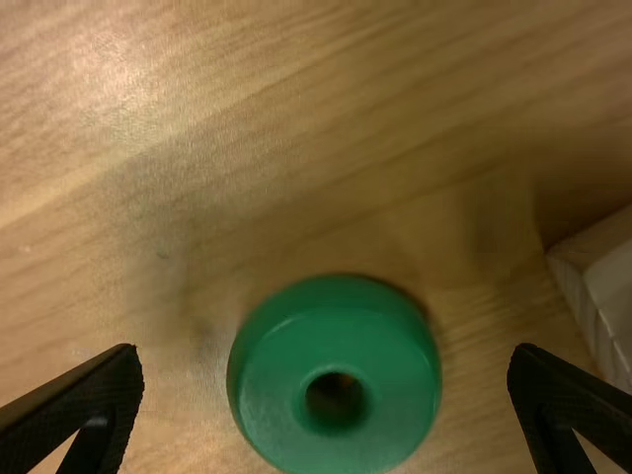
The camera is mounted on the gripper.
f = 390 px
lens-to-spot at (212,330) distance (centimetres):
11.3
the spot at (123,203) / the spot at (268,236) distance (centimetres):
4.0
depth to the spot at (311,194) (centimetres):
10.5
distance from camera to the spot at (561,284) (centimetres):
10.7
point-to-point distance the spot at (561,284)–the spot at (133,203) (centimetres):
12.0
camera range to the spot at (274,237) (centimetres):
10.8
